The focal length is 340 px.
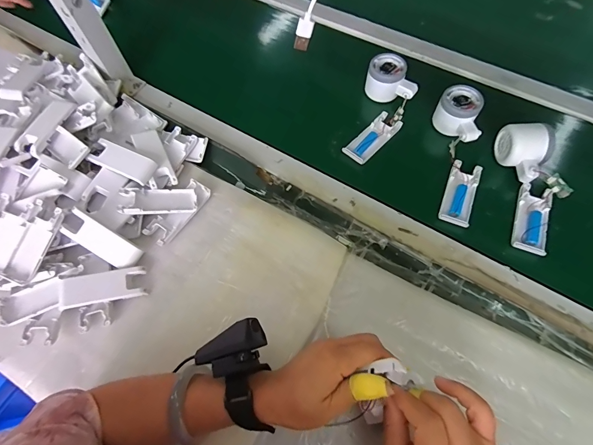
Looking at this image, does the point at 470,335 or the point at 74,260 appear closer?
the point at 470,335

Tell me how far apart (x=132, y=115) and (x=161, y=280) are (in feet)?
0.941

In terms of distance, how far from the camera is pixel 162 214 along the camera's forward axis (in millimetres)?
477

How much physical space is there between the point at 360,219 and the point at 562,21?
0.581 meters

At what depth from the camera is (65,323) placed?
1.336 ft

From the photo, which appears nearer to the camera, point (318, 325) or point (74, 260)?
point (318, 325)

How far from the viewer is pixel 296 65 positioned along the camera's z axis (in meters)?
0.787

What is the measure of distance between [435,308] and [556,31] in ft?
2.019

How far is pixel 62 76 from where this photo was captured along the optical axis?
0.559 meters

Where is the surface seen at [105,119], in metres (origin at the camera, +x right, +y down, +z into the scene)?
(-0.298, -0.159, 0.520)

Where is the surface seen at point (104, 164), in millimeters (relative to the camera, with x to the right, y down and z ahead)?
(-275, -83, 477)

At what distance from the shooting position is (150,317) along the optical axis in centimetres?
41.5

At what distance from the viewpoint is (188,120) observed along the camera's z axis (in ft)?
1.817

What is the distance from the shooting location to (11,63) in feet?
2.008

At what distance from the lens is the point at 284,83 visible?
0.799 meters

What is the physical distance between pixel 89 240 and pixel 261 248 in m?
0.224

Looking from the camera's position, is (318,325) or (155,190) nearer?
(318,325)

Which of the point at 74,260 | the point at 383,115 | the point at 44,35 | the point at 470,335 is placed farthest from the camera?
the point at 44,35

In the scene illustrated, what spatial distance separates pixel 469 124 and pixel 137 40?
2.251ft

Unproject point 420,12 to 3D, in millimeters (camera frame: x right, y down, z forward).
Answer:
(268, -455, 752)

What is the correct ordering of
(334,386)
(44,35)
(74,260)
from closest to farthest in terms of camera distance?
(334,386) → (74,260) → (44,35)

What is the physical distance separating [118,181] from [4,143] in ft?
0.522

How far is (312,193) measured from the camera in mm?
499
